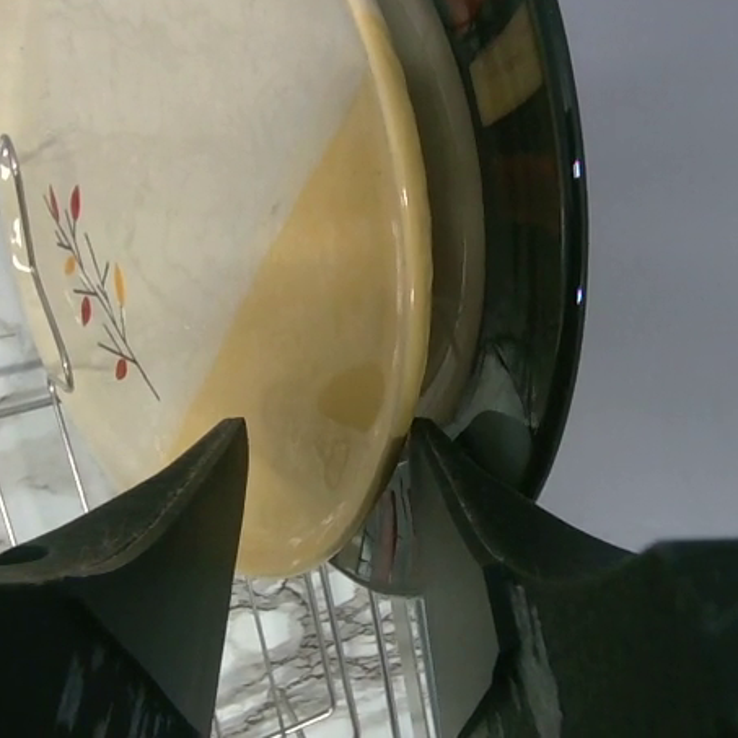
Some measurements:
Distance the end effector must still advance to draw level with the cream plate at (206, 114) (cm)? A rough figure will do.
6
Left of the end effector or right of it, where's the cream plate at (206, 114)?
left
